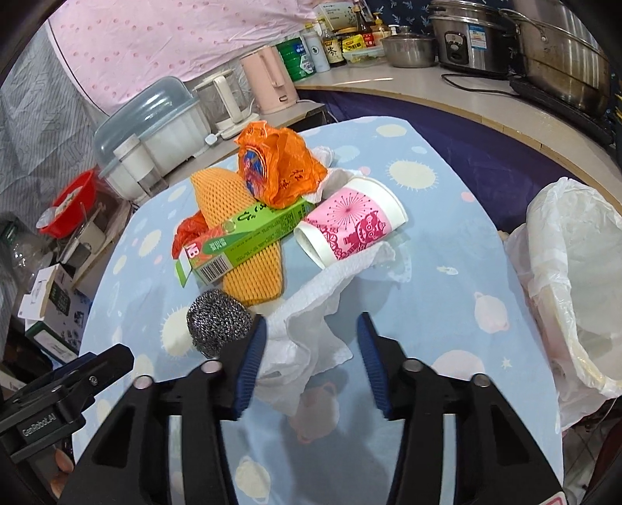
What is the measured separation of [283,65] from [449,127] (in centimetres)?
56.6

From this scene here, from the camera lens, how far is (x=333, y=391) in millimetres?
162

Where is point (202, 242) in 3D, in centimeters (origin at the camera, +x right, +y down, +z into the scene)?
(-11.5, -1.9, 23.1)

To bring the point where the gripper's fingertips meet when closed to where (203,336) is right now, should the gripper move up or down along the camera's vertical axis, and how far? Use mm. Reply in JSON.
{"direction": "down", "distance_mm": 23}

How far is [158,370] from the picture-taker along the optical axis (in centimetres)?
21.0

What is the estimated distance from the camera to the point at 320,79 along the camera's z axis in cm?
65.0

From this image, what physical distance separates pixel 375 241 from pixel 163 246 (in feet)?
1.097

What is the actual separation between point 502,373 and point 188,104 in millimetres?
864

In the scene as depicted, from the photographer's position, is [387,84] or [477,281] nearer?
[477,281]

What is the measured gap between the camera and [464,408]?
0.202ft

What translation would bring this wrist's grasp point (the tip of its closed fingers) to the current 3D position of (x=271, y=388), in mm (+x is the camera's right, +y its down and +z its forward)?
(-26, 41, 1)

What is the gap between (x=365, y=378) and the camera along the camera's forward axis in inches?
6.37

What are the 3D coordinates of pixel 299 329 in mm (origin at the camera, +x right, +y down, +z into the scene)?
(-8, 41, 141)

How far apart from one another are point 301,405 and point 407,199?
0.233 m

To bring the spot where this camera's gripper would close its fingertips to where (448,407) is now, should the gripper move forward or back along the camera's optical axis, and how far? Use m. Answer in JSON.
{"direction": "back", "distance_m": 0.067}

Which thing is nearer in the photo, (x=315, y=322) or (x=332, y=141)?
(x=315, y=322)

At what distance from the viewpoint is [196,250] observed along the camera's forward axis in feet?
0.741

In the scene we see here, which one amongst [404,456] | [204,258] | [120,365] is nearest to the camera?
[404,456]

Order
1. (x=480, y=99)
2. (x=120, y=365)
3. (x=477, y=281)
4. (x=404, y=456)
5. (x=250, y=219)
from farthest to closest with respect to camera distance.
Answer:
(x=480, y=99)
(x=250, y=219)
(x=477, y=281)
(x=120, y=365)
(x=404, y=456)

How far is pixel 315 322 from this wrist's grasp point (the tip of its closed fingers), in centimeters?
1.5

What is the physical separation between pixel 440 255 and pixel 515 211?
0.390m

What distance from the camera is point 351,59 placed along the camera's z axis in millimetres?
631

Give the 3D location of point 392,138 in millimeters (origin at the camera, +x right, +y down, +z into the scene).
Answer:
(129, -199, 338)

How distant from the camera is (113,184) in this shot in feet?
1.763

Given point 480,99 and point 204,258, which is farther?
point 480,99

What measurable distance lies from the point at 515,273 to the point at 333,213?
0.187 meters

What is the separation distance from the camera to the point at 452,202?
23.5 cm
